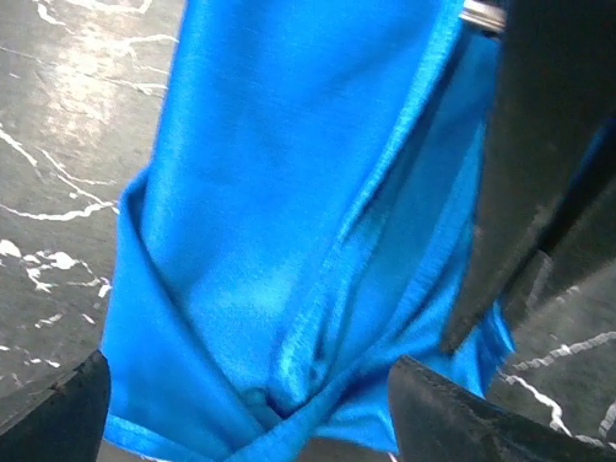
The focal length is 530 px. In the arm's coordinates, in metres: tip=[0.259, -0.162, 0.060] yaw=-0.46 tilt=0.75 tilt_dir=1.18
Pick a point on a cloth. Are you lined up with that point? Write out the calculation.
Cloth: at (296, 220)
Going straight down, the gripper lands at: (253, 343)
Error right in the picture ≈ 0.014 m
Error up in the picture ≈ 0.041 m
Picture right, in the arm's axes = (cos(yaw), sin(yaw)) = (cos(-0.46), sin(-0.46)) = (0.896, -0.444)
Picture up, in the arm's axes = (-sin(yaw), cos(yaw)) = (0.444, 0.896)
Move = error right × picture right + error up × picture up = 0.014 × (0.896, -0.444) + 0.041 × (0.444, 0.896) = (0.031, 0.031) m
New position = tip + move = (0.259, -0.162) + (0.031, 0.031) = (0.290, -0.131) m
Distance to move = √(0.031² + 0.031²) = 0.044 m
Lined up (within 0.02 m)? 0.044 ≥ 0.02, so no
